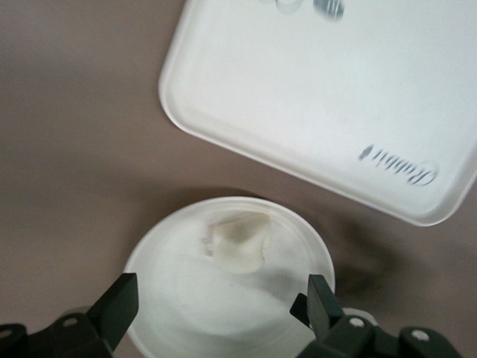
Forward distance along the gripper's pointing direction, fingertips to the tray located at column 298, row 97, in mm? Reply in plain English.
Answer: Along the tool axis, the tray located at column 298, row 97 sits beyond the tool tip by 95 millimeters.
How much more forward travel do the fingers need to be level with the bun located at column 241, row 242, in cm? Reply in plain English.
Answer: The remaining forward travel before the fingers are even with the bun located at column 241, row 242 is 10.1 centimeters.
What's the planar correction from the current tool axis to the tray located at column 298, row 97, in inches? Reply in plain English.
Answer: The alignment correction needed for the tray located at column 298, row 97 in the gripper frame is 2.3 inches to the right and 5.0 inches up.
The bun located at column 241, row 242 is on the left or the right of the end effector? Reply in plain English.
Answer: With respect to the fingers, the bun located at column 241, row 242 is located on the right.
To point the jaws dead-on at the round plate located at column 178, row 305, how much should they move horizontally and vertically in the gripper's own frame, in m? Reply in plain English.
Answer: The in-plane displacement from the gripper axis to the round plate located at column 178, row 305 amounts to 0.052 meters to the left and 0.070 meters down.
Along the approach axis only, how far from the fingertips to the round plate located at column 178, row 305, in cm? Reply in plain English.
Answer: The round plate located at column 178, row 305 lies ahead of the gripper tips, along the gripper axis, by 11.5 centimeters.
